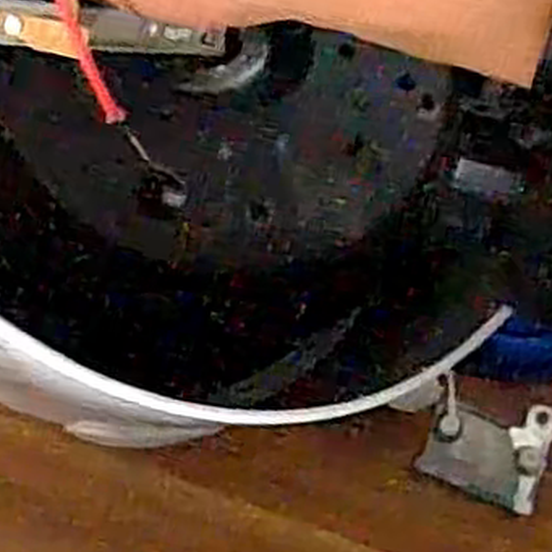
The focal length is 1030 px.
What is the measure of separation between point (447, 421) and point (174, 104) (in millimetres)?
187

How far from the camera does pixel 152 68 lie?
28.6 cm

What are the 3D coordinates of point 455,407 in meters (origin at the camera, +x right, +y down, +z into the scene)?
(0.071, 0.051, 0.412)

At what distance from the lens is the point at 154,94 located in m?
0.289

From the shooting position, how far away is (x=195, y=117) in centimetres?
29.6

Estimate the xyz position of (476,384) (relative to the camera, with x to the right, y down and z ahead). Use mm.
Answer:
(80, 43, 414)

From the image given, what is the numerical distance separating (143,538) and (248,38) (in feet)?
0.690

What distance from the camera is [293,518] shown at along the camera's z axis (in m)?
0.403

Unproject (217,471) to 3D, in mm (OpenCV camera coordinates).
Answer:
(-23, 76, 408)

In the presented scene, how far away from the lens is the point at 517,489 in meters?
0.409

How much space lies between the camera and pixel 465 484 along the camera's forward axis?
1.348 feet

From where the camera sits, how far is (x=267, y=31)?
28.8cm

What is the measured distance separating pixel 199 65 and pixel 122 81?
0.023m

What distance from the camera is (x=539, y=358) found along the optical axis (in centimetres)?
41.7

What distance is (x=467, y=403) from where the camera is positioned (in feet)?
1.359
